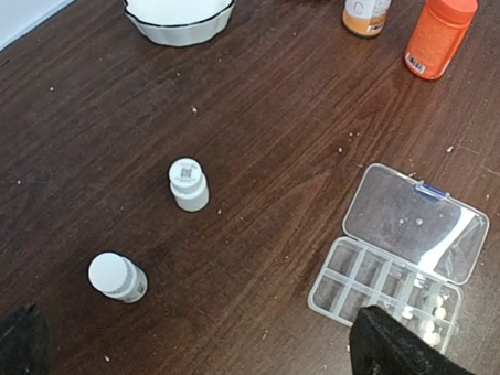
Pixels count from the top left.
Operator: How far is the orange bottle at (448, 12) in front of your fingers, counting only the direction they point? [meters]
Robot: 0.256
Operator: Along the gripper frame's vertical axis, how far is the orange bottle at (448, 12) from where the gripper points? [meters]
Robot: up: 0.081
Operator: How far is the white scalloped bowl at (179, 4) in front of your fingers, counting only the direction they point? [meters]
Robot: 0.425
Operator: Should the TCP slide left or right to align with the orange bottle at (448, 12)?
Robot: right
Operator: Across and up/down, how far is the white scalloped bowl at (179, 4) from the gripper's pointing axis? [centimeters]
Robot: left: 2.9, up: 5.8
